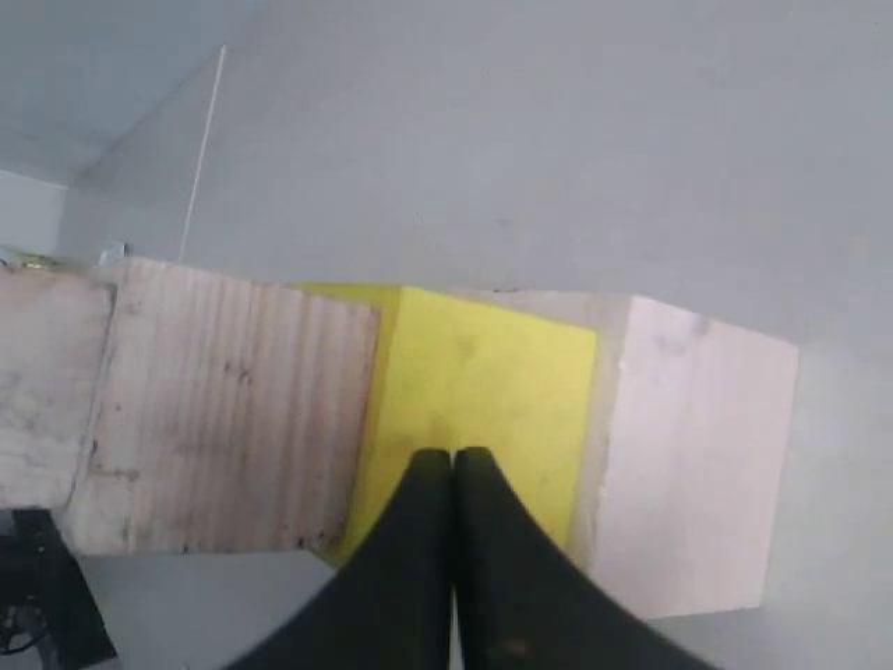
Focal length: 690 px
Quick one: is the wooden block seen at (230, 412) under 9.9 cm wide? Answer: Yes.
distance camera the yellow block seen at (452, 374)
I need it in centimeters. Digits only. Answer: 14.6
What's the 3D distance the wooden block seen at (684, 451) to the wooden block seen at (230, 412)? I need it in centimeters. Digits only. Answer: 11.8
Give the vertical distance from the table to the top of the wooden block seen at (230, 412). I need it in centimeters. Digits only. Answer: 18.9
